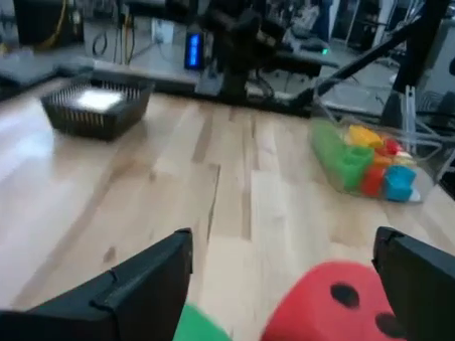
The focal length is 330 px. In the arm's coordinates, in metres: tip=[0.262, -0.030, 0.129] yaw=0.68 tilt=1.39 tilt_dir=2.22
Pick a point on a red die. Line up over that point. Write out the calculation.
Red die: at (335, 312)
Where the gripper would land: below the image
Gap right in the image ≈ 0.045 m
Gap up in the image ≈ 0.030 m
Image right, in the arm's axes = (cos(yaw), sin(yaw)) = (cos(0.68), sin(0.68)) = (0.778, 0.629)
Image up, in the arm's axes = (-sin(yaw), cos(yaw)) = (-0.629, 0.778)
Move = gap right × image right + gap up × image up = 0.045 × (0.778, 0.629) + 0.030 × (-0.629, 0.778) = (0.016, 0.052) m
Target = tip + move = (0.262, -0.030) + (0.016, 0.052) = (0.278, 0.022) m
Length of the move = √(0.016² + 0.052²) = 0.054 m
Lined up already (within 0.02 m)? 0.054 ≥ 0.02, so no
